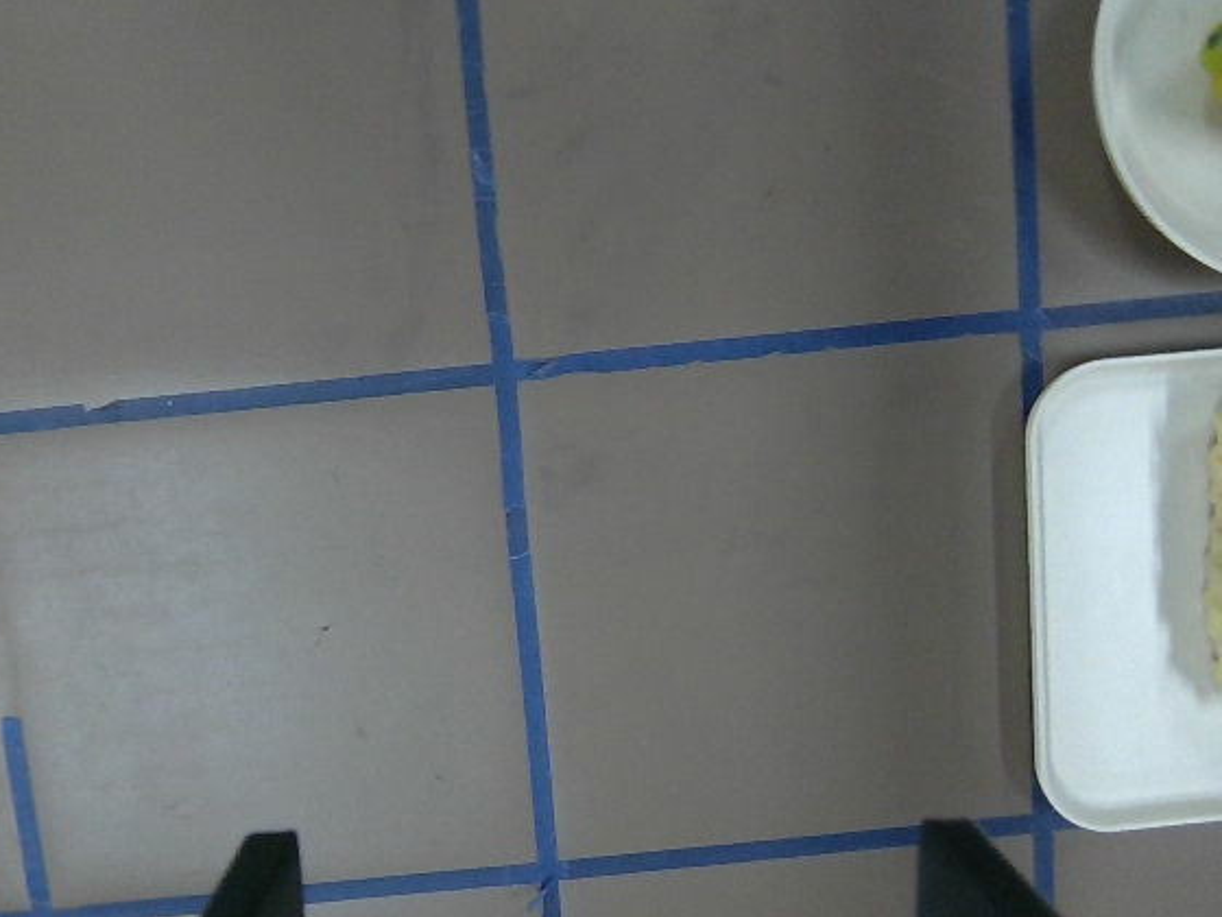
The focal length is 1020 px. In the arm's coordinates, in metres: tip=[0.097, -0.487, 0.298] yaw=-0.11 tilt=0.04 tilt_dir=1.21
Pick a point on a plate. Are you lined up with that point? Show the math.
Plate: pixel (1127, 701)
Going straight down, the gripper lands at: (550, 560)
Gap right in the image ≈ 0.267 m
Gap up in the image ≈ -0.074 m
Image right, in the arm's axes = (cos(yaw), sin(yaw)) = (cos(-0.11), sin(-0.11)) = (0.994, -0.110)
Image up, in the arm's axes = (-sin(yaw), cos(yaw)) = (0.110, 0.994)
Move = gap right × image right + gap up × image up = 0.267 × (0.994, -0.110) + (-0.074) × (0.110, 0.994) = (0.257, -0.103) m
New position = tip + move = (0.097, -0.487) + (0.257, -0.103) = (0.354, -0.590) m
Length of the move = √(0.257² + (-0.103)²) = 0.277 m
Lined up (within 0.02 m)? 0.277 ≥ 0.02, so no
